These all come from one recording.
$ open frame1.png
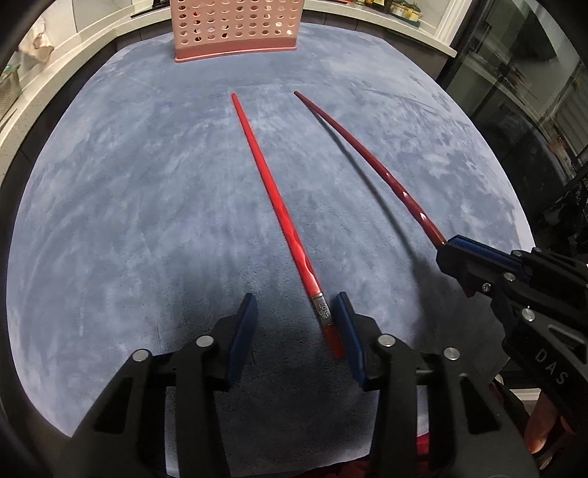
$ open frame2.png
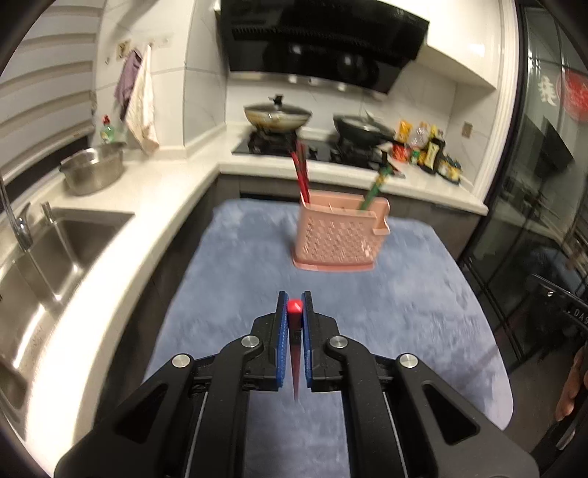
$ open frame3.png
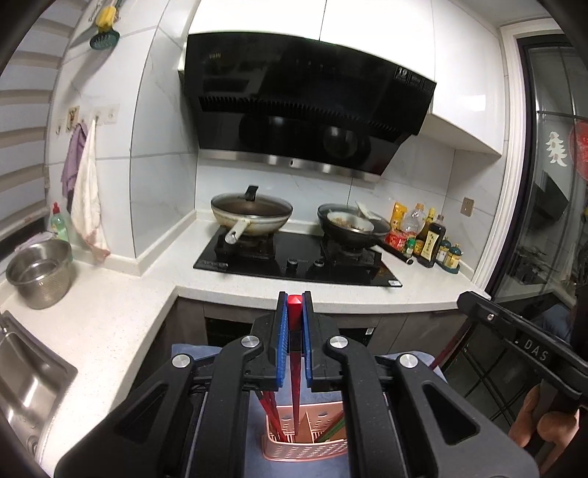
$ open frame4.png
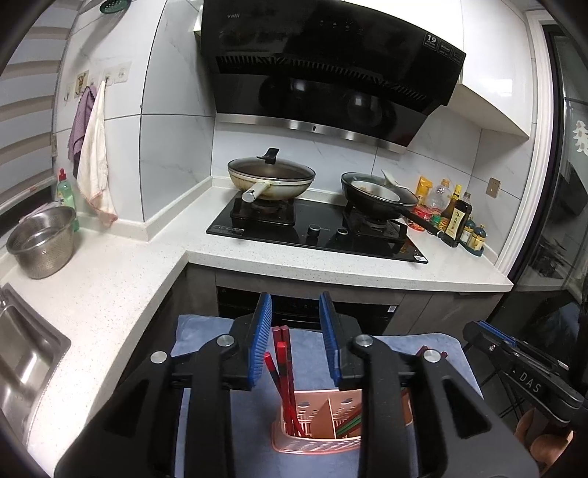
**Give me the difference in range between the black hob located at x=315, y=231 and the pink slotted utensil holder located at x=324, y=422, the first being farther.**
47.3 cm

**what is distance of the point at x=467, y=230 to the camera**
92.2 cm

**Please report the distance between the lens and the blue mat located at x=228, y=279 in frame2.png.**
41.7 cm

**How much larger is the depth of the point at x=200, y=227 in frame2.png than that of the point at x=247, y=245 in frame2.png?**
18.6 cm

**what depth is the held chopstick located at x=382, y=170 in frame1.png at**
15.1 cm

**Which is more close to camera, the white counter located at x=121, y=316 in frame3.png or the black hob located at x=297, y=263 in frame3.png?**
the white counter

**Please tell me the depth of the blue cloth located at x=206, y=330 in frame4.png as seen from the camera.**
41.5 cm

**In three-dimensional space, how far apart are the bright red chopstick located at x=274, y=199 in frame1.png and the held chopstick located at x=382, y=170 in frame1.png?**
8.1 cm

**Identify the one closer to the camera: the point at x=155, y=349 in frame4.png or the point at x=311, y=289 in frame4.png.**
the point at x=155, y=349 in frame4.png

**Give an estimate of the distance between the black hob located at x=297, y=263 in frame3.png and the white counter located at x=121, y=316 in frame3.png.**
57.4 cm

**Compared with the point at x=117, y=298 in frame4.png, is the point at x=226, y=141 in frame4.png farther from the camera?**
yes

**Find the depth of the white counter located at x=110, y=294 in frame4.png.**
35.9 cm

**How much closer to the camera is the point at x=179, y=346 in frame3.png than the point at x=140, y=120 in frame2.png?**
9.2 cm

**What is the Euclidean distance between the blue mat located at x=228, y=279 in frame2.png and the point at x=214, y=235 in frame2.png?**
14.3 cm

